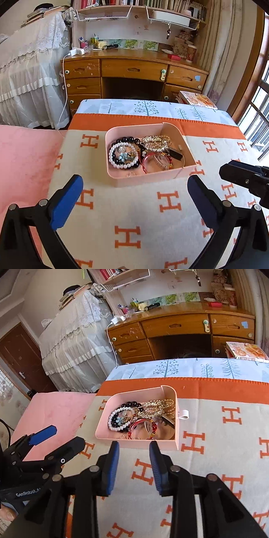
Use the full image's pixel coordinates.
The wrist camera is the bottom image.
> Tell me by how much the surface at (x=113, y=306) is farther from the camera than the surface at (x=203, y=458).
78.0 centimetres.
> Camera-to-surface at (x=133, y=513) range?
16.8 centimetres.
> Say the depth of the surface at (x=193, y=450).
20.9 centimetres.
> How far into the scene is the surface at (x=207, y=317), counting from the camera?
56.3 centimetres.
